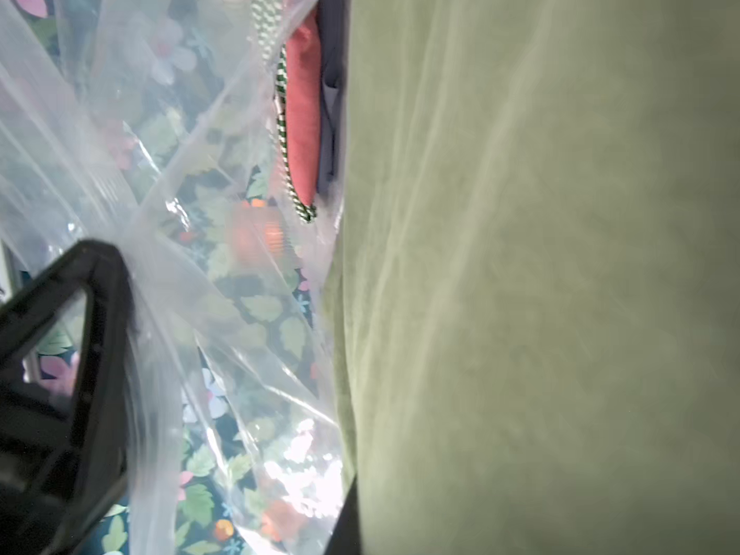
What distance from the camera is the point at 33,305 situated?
4.83 inches

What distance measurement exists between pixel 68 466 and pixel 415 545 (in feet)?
0.403

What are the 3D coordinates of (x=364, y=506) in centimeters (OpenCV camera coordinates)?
(-0.1, 4.2, 6.9)

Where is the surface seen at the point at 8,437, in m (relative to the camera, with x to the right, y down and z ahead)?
(-0.116, 0.048, 0.117)

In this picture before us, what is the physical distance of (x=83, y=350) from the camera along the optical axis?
0.122 metres

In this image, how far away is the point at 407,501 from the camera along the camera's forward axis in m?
0.057

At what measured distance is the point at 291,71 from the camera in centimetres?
30.3

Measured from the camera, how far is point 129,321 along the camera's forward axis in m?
0.137

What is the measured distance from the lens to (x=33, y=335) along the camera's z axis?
0.119 m

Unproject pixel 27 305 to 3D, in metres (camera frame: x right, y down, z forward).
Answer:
(-0.115, 0.009, 0.123)

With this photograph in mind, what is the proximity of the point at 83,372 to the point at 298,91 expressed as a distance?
0.263 meters

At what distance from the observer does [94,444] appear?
0.121m

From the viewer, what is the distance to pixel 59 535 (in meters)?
0.115

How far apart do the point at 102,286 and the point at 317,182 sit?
0.867 ft

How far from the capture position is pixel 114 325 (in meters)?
0.129
